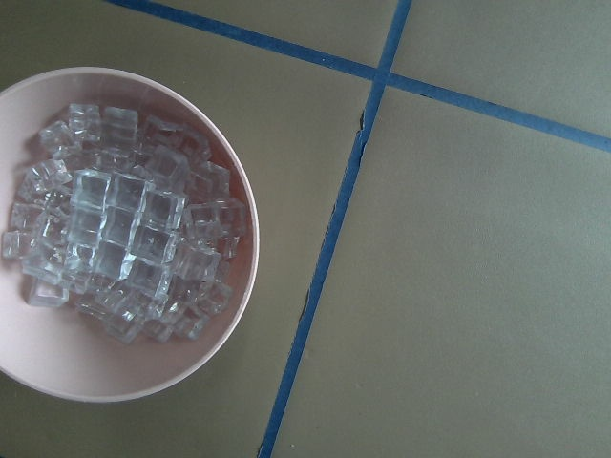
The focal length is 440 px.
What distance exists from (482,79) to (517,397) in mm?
259

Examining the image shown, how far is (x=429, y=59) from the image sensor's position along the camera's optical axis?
34.4 cm

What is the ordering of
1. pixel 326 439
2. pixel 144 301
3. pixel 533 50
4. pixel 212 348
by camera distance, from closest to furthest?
pixel 212 348
pixel 144 301
pixel 533 50
pixel 326 439

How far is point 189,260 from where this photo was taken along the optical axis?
0.999 ft

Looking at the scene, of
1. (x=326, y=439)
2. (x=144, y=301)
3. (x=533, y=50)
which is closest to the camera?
(x=144, y=301)

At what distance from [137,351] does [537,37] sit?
0.38 meters

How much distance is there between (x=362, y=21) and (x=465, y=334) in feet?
0.86

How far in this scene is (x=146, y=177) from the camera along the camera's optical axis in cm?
30.4

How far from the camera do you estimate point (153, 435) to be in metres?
0.37

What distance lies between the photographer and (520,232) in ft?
1.16

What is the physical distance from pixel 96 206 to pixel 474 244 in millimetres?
285

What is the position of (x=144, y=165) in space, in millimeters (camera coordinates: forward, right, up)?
(305, -112, 43)

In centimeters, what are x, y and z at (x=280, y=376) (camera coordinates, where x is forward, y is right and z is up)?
(36.6, -2.2, -12.4)

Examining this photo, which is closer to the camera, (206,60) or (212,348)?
(212,348)

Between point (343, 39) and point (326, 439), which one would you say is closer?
point (343, 39)

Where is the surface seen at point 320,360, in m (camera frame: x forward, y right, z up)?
(0.364, 0.011, -0.109)

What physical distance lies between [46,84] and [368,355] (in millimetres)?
298

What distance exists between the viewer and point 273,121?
0.35 meters

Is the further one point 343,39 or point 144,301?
point 343,39

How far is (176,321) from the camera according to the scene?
1.029 feet

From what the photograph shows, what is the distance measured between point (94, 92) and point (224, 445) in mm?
292

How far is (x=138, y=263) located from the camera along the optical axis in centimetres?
30.5

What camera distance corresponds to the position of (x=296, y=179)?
1.160 ft
